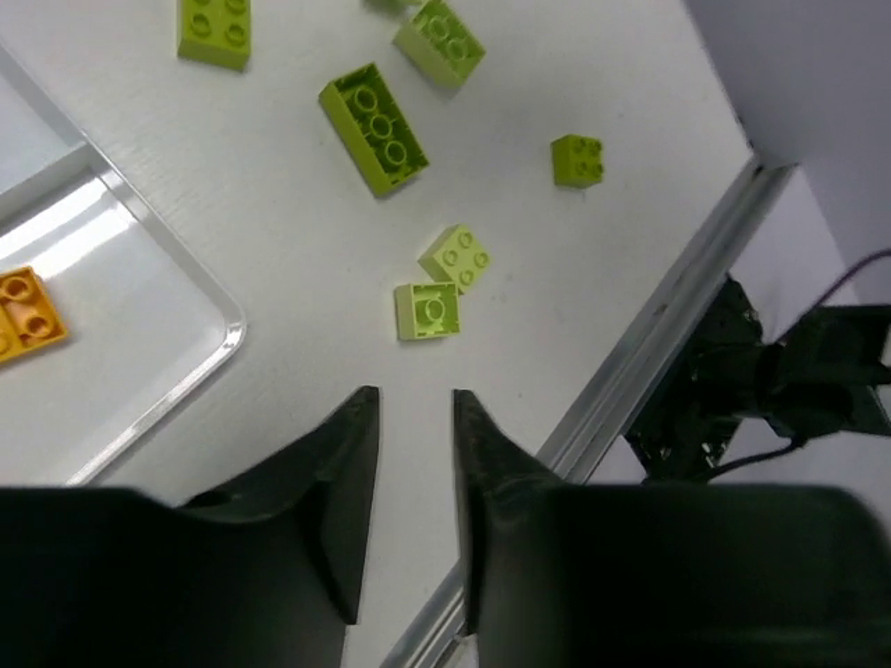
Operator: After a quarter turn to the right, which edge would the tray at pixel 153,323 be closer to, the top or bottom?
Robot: Top
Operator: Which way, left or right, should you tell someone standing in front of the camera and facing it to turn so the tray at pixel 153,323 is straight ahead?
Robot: Right
